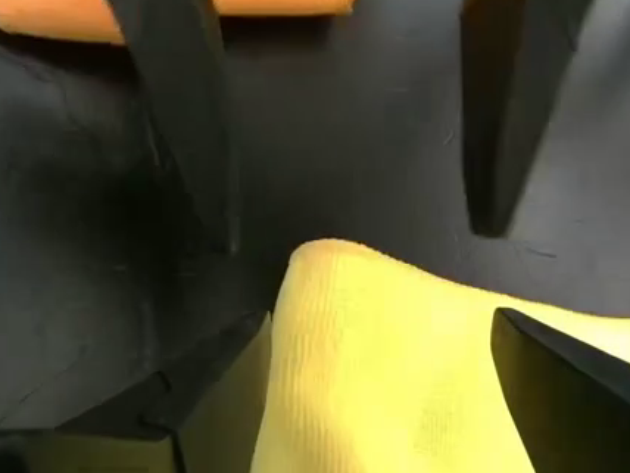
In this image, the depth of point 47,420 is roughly 11 cm.
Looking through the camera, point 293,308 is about 13 cm away.
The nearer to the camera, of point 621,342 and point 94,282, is point 94,282.
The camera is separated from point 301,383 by 12 cm.
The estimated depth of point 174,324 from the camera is 13 cm.
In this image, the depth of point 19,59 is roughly 15 cm.
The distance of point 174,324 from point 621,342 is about 16 cm.
